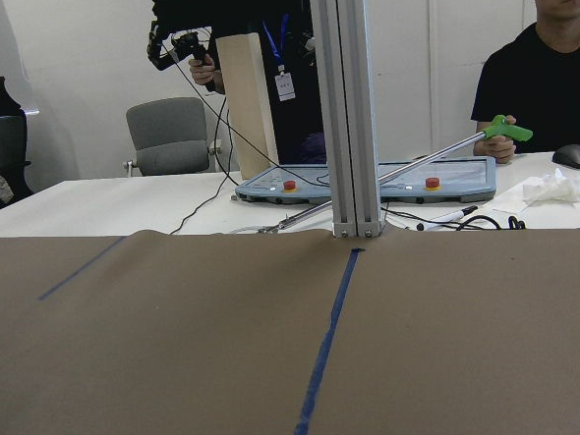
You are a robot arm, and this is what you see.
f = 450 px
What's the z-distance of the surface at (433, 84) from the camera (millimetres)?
About 2289 millimetres.
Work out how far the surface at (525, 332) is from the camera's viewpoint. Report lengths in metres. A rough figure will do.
About 0.41 metres.
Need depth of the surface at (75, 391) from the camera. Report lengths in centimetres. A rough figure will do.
About 42 centimetres.
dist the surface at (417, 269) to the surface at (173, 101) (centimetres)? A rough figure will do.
About 227 centimetres.
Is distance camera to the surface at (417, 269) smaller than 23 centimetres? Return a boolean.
False
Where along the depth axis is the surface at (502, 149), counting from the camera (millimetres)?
About 1109 millimetres.
